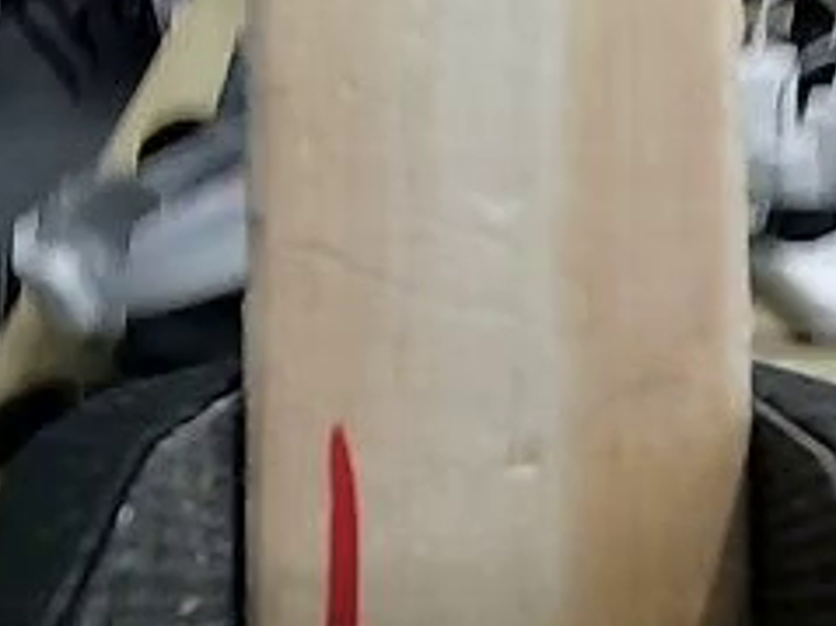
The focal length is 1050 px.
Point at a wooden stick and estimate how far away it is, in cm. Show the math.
Position in the image: (498, 340)
Edge pixels: (253, 274), (743, 274)
Span in pixels = 743 - 253 = 490 px
True span: about 3.8 cm
Distance = focal length * true span / span in pixels = 1050 * 3.8 / 490 = 8.1 cm
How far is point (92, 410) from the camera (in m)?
0.080
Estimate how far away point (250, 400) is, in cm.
8.2
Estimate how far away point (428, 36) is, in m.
0.083
